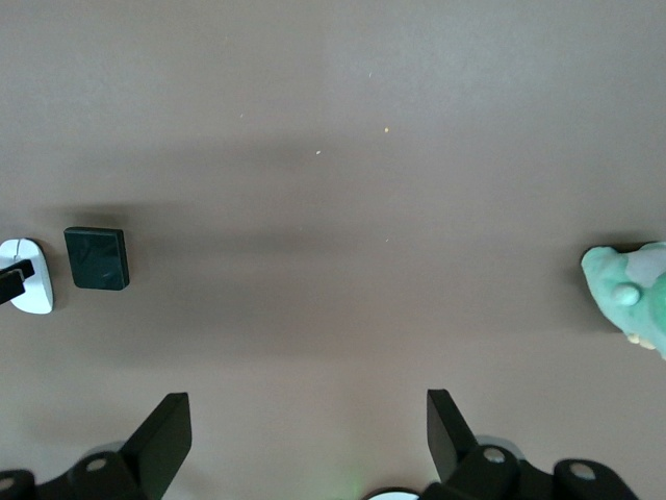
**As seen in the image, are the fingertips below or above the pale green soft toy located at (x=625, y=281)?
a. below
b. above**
a

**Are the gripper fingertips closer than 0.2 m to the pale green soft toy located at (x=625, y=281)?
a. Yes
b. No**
b

